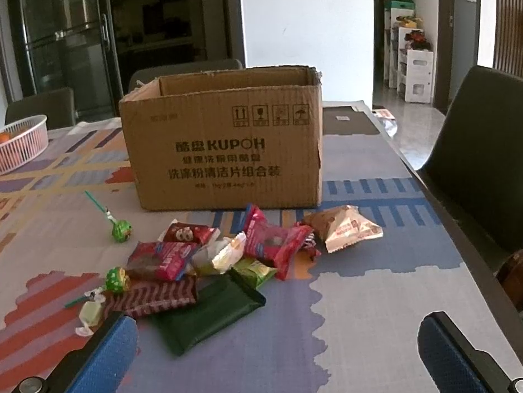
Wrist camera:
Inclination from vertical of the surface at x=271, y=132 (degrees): 1
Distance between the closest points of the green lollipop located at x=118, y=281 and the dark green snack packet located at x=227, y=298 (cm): 4.9
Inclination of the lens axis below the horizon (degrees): 30
